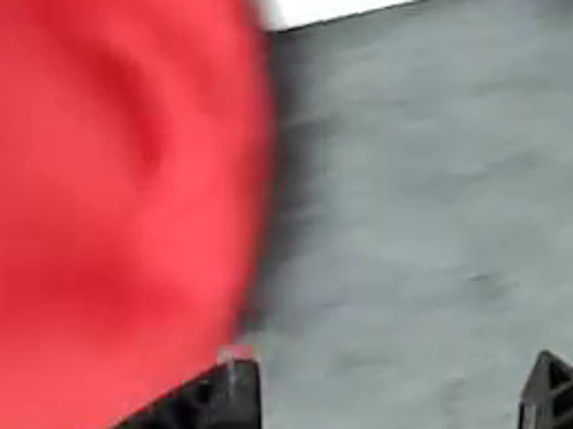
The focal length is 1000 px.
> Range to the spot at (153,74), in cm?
About 23.0 centimeters.
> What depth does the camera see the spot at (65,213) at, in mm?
Roughly 233 millimeters from the viewpoint.
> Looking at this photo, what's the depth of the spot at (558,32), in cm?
Maybe 23.1 centimeters.
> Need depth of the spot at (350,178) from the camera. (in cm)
Around 24.5 centimeters.
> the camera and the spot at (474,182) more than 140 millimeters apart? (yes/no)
yes
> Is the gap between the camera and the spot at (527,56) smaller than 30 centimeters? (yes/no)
yes
